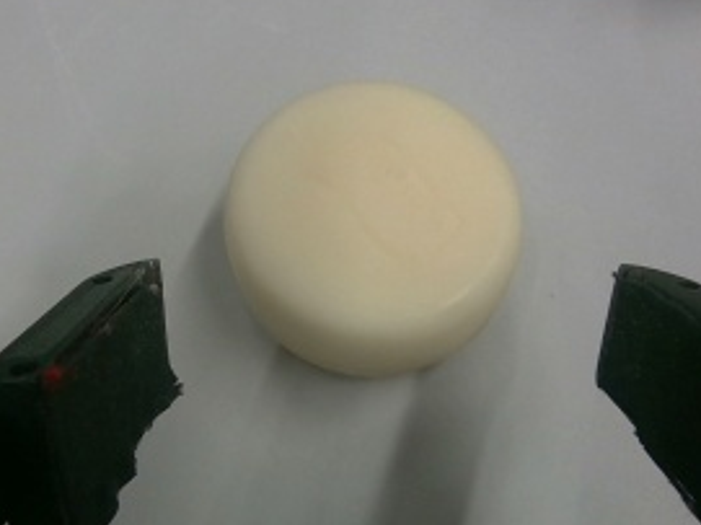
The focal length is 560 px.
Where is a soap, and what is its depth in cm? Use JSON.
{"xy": [373, 205], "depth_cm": 11.8}
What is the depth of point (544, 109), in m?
0.173
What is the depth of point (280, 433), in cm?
13.6
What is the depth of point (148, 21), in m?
0.178
